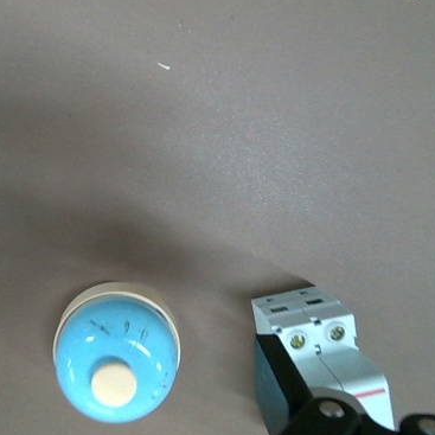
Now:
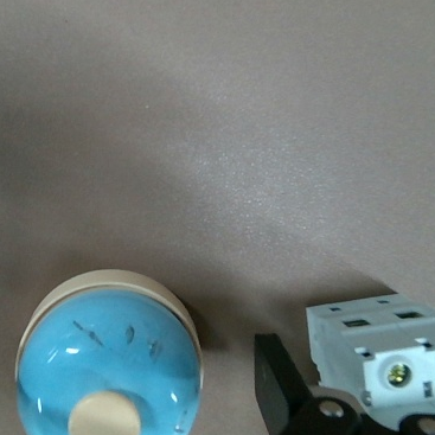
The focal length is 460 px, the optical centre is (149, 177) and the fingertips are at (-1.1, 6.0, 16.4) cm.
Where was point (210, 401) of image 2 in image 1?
[185, 367]
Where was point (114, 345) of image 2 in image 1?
[117, 333]
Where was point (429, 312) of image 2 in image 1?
[328, 299]
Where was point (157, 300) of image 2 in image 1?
[145, 302]
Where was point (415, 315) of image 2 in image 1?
[318, 302]
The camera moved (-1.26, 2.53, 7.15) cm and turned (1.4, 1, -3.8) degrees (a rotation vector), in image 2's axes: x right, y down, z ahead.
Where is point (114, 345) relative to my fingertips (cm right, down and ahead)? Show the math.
Same point in image 1: (117, 333)
Lens distortion: small
Corrected for the turn = (117, 333) rotated by (-1.4, -1, 3.8) degrees = (98, 343)
Disparity in x = 98 - 114 = -16 px
Pixels from centre = 98 - 149 = -51 px
Depth = (focal length * move right - pixels from centre * move ahead) / disparity = (460 * (-1.26) - (-51) * 7.15) / (-16) = (-579.6 - (-364.65)) / (-16) = -214.95 / (-16) = 13.4 cm
Right of the camera = (x - centre x) * depth / focal length = (114 - 149) * 13.4 / 460 = -1.0 cm
Down from the camera = (y - centre y) * depth / focal length = (345 - 177) * 13.4 / 460 = 4.9 cm
From the fingertips = (right, down, depth) - fingertips = (-1.0, 4.9, 13.4) - (-1.1, 6.0, 16.4) = (0.1, -1.1, -3.0) cm
Would closing now pinch that exact spot? maybe
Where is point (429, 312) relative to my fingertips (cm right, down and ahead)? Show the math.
Same point in image 1: (328, 299)
Lens distortion: small
Corrected for the turn = (328, 299) rotated by (-1.4, -1, 3.8) degrees = (311, 322)
Disparity in x = 311 - 429 = -118 px
Pixels from centre = 311 - 149 = 162 px
Depth = (focal length * move right - pixels from centre * move ahead) / disparity = (460 * (-1.26) - 162 * 7.15) / (-118) = (-579.6 - 1158.3) / (-118) = -1737.9 / (-118) = 14.7 cm
Right of the camera ≈ 9.1 cm
Down from the camera ≈ 4.4 cm
From the fingertips = (right, down, depth) - fingertips = (9.1, 4.4, 14.7) - (-1.1, 6.0, 16.4) = (10.2, -1.6, -1.7) cm
Would closing now pinch that exact spot? no
